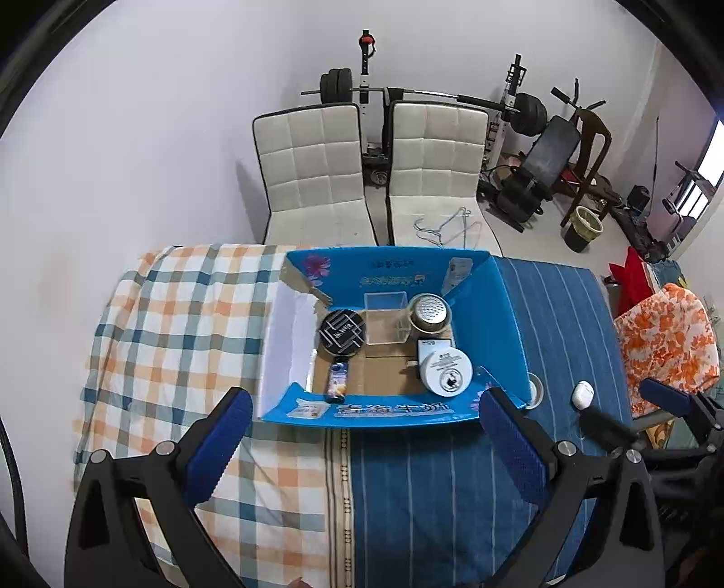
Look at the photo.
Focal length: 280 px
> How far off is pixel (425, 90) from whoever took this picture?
154.1cm
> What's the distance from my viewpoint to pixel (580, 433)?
37.4cm
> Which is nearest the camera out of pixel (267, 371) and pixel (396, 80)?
pixel (267, 371)
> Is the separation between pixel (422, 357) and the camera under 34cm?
no
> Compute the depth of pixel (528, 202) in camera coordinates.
152.3cm
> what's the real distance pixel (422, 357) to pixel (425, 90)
206.3cm
